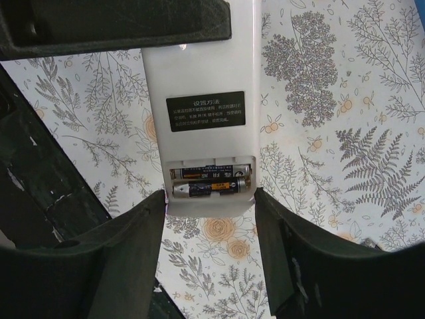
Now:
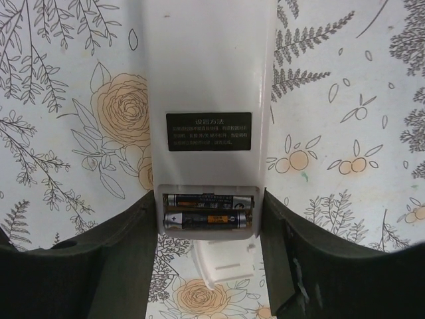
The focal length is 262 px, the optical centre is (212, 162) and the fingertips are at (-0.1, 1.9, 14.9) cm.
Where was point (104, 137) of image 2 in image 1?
[150, 142]
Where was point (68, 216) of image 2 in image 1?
[138, 190]
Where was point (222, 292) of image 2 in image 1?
[229, 220]
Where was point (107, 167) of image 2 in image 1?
[154, 157]
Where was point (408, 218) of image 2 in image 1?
[312, 149]
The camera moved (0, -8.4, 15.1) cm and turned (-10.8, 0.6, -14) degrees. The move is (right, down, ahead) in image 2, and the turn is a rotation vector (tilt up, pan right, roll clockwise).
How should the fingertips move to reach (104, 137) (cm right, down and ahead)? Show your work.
Match in image 1: (150, 142)
Lens distortion: small
With the camera's turn undone = (150, 142) rotated by (10.8, -0.6, 14) degrees = (158, 76)
Disparity in y = 76 - 137 = -61 px
Pixels from centre = 76 - 162 = -86 px
Depth = (focal length × move down - pixels from centre × move ahead) / disparity = (262 × (-8.4) - (-86) × 15.1) / (-61) = (-2200.8 - (-1298.6)) / (-61) = -902.2 / (-61) = 14.8 cm
Right of the camera = (x - centre x) × depth / focal length = (104 - 212) × 14.8 / 262 = -6.1 cm
Down from the camera = (y - centre y) × depth / focal length = (137 - 162) × 14.8 / 262 = -1.4 cm
Offset = (right, down, depth) - fingertips = (-6.1, -1.4, 14.8) - (-0.1, 1.9, 14.9) = (-6.0, -3.3, -0.1) cm
Between the fingers? no
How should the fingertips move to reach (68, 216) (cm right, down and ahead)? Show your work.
Match in image 1: (138, 190)
Lens distortion: small
With the camera's turn undone = (138, 190) rotated by (10.8, -0.6, 14) degrees = (136, 122)
Disparity in y = 122 - 216 = -94 px
Pixels from centre = 122 - 162 = -40 px
Depth = (focal length × move down - pixels from centre × move ahead) / disparity = (262 × (-8.4) - (-40) × 15.1) / (-94) = (-2200.8 - (-604)) / (-94) = -1596.8 / (-94) = 17.0 cm
Right of the camera ≈ -9.5 cm
Down from the camera ≈ 3.5 cm
Offset = (right, down, depth) - fingertips = (-9.5, 3.5, 17.0) - (-0.1, 1.9, 14.9) = (-9.4, 1.6, 2.1) cm
Between the fingers? no
